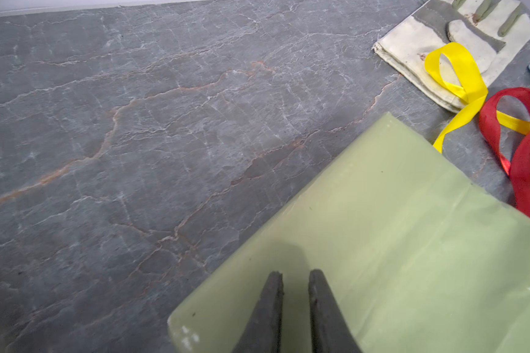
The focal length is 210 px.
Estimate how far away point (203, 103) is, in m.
0.202
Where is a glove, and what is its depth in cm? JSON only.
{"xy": [458, 17], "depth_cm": 29.7}
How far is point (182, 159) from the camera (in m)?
0.180
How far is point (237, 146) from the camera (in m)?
0.190
